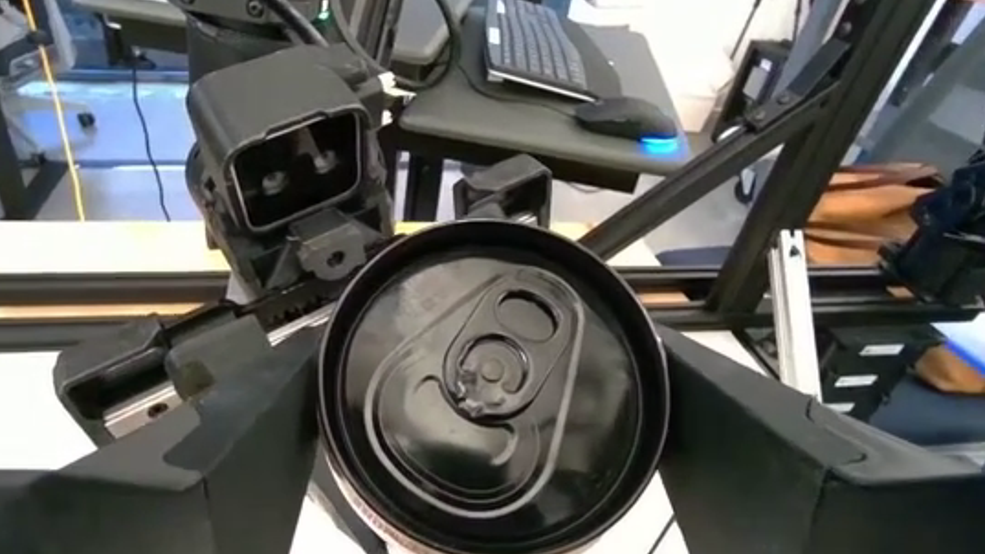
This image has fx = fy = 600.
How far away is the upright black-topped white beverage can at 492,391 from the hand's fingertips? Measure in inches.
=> 0.7 in
